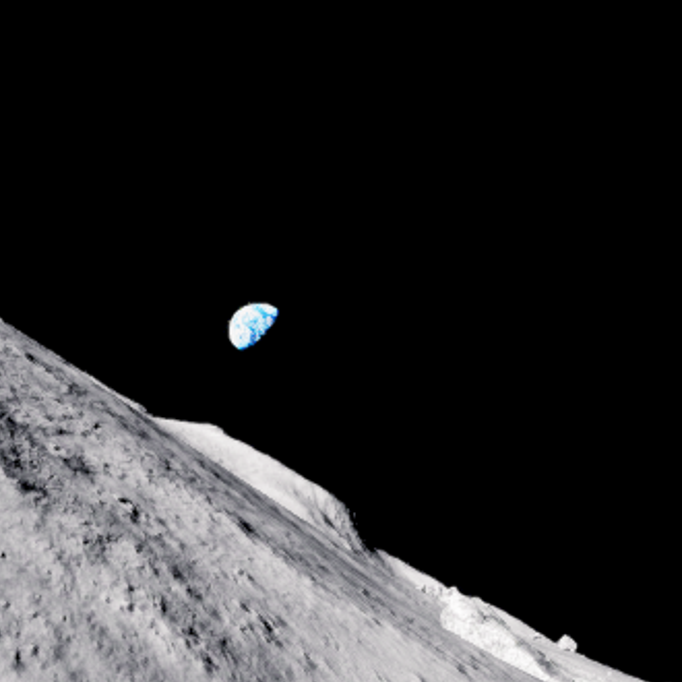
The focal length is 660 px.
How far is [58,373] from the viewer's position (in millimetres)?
63734

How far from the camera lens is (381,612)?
3705 centimetres

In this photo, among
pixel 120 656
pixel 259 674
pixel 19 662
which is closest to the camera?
pixel 19 662

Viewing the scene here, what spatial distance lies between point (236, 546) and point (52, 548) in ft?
51.4

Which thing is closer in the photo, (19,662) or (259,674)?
(19,662)

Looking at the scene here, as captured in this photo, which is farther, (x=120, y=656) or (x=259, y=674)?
(x=259, y=674)

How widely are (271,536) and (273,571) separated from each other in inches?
536

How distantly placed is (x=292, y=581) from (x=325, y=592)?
3.31 meters

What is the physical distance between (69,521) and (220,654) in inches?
261

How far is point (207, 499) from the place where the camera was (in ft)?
138

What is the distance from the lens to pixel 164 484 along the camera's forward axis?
36.5 meters

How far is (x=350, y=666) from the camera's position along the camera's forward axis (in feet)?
72.2

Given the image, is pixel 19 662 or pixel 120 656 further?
pixel 120 656

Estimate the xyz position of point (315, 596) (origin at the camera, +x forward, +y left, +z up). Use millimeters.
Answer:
(30218, 1243, -12310)

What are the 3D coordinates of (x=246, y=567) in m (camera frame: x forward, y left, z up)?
(27.78, 4.17, -10.12)

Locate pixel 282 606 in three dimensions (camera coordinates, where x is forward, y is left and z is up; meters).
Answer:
(24.61, 2.31, -10.53)

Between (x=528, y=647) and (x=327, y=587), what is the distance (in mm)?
41695

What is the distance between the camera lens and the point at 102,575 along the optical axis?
16.7 m

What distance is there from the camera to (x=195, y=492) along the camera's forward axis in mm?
41305

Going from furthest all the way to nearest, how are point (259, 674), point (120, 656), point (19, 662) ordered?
1. point (259, 674)
2. point (120, 656)
3. point (19, 662)

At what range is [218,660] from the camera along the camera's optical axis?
52.3 ft

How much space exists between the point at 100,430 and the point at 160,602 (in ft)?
87.0

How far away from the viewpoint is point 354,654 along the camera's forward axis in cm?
2386
